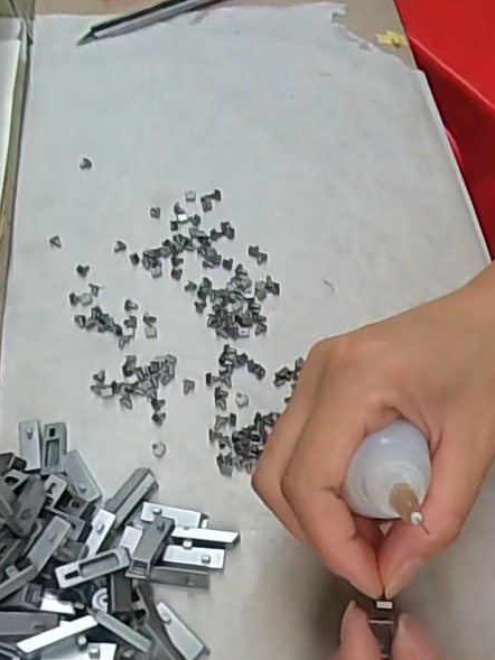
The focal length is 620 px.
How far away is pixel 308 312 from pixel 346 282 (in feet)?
0.080

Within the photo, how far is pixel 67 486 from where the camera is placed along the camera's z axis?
0.239 metres

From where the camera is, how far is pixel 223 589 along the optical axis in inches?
8.76

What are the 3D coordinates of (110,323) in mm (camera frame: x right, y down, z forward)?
(-60, -1, 288)

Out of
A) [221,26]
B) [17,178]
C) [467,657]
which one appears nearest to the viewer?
[467,657]

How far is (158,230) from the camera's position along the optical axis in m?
0.317

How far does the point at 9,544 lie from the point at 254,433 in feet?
0.320

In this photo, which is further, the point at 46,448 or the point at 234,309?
the point at 234,309

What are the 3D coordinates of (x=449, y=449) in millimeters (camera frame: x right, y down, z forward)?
(59, 35, 174)

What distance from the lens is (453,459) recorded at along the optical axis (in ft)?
0.569

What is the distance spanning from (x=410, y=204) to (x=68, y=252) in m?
0.168

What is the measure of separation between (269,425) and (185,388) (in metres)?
0.040

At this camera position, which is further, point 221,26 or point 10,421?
point 221,26

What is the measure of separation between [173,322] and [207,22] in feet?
0.686

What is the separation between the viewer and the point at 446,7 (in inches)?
31.49

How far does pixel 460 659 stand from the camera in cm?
20.1

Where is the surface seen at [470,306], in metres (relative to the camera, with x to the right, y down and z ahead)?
(0.070, -0.007, 0.193)

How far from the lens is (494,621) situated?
207 mm

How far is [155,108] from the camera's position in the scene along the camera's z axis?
1.197 ft

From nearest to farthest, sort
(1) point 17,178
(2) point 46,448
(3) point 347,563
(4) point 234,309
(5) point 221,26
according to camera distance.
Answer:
(3) point 347,563 < (2) point 46,448 < (4) point 234,309 < (1) point 17,178 < (5) point 221,26

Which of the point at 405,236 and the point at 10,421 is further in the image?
the point at 405,236

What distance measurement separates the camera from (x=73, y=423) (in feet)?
0.863

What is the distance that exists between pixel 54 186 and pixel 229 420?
15.8cm
